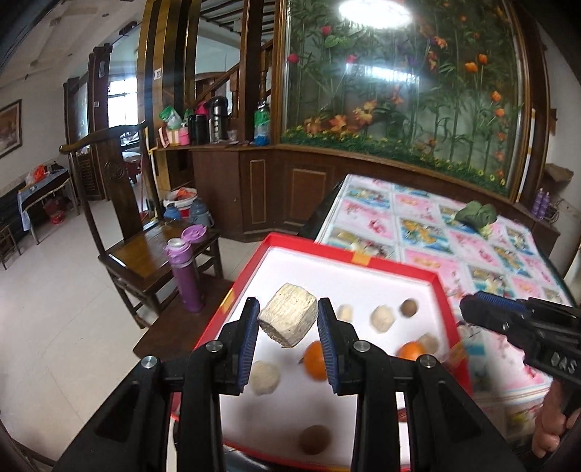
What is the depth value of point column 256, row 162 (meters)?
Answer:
1.431
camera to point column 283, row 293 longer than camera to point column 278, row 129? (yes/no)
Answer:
no
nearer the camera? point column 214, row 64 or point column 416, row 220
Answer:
point column 416, row 220
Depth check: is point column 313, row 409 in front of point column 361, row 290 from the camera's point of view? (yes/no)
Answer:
yes
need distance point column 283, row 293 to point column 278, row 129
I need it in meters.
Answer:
1.502
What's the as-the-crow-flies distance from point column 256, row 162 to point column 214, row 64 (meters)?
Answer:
3.829
